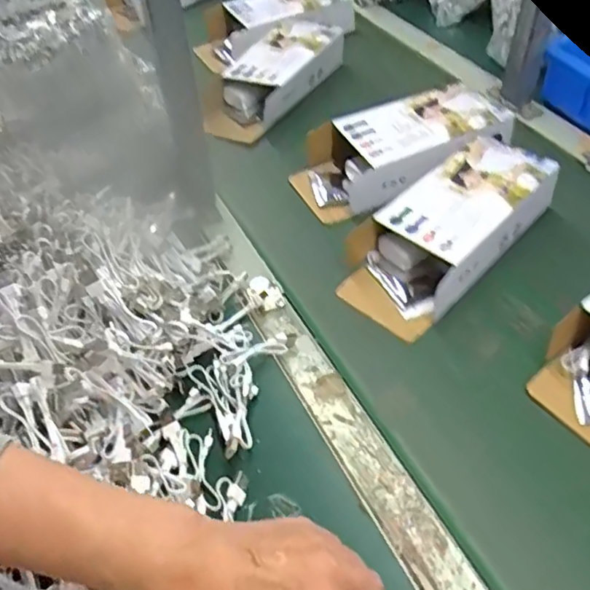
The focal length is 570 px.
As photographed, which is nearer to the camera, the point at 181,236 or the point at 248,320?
the point at 248,320

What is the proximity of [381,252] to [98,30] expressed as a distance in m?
0.37

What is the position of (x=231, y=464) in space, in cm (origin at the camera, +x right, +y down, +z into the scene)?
(-4.9, 13.1, 44.3)

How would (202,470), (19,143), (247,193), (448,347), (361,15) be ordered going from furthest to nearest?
(361,15) > (247,193) > (19,143) > (448,347) > (202,470)

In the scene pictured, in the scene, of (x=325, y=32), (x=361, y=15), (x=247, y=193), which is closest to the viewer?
(x=247, y=193)

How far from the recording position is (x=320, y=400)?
0.49 m

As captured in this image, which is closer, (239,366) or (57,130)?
(239,366)

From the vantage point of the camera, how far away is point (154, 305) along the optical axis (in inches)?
18.83

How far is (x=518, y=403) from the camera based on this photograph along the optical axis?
1.660ft

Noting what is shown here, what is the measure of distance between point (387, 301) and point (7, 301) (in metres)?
0.33

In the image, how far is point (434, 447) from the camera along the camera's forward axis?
0.52m

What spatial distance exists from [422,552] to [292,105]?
587 mm

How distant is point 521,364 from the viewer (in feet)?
1.65

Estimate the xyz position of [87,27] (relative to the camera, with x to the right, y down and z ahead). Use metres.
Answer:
(-0.212, -0.274, 0.587)

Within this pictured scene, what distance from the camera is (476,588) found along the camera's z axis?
0.39 metres

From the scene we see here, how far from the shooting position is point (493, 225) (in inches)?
21.51

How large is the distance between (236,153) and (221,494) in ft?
1.47

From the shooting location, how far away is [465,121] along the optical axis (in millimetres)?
663

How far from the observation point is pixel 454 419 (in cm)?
51.6

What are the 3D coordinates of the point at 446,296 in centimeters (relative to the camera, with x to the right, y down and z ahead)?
(14.3, 0.1, 53.9)

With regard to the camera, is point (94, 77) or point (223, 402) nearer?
point (223, 402)

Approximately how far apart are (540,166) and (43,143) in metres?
0.52

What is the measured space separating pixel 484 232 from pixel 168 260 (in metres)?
0.29
